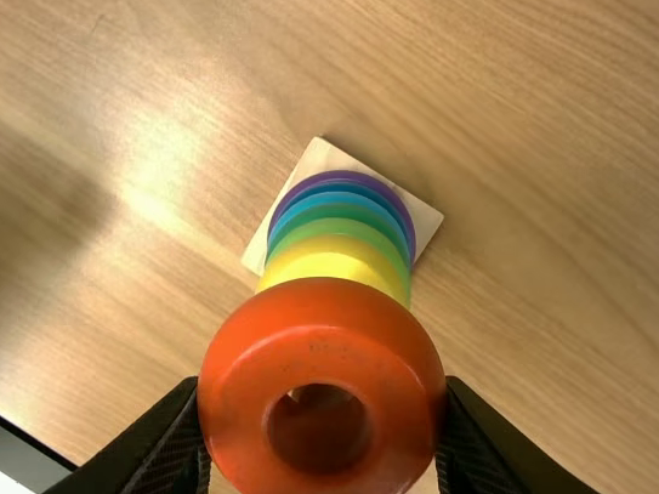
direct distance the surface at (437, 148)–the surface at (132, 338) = 221mm
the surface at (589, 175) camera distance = 268mm
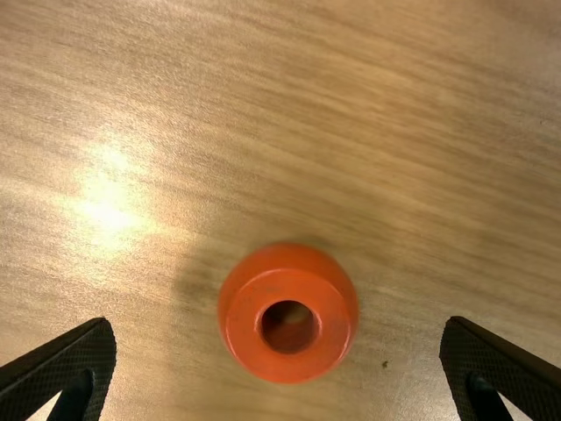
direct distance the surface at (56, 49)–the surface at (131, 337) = 99mm
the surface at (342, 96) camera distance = 104mm
